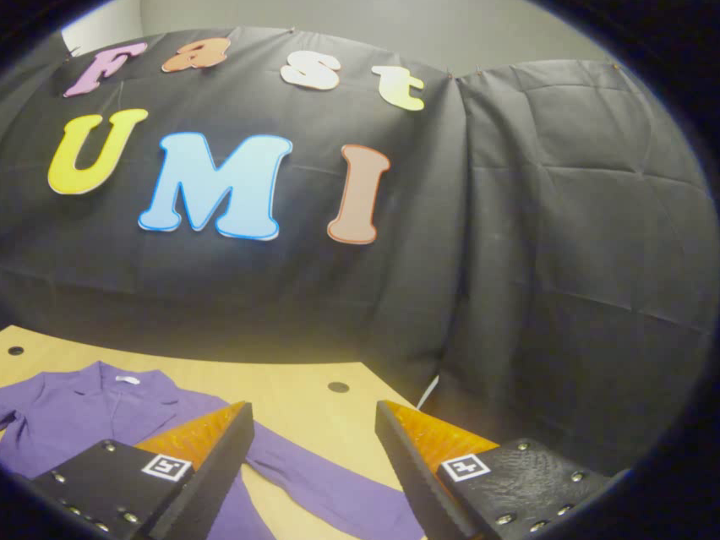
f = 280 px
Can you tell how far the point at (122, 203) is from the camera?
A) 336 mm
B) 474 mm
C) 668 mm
A
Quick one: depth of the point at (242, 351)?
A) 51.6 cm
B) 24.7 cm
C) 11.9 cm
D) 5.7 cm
A
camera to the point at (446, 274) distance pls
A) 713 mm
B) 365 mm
A
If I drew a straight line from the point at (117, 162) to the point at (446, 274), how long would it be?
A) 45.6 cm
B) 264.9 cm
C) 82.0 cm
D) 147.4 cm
C
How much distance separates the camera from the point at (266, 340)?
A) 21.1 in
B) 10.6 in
A
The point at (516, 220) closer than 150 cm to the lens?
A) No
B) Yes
B
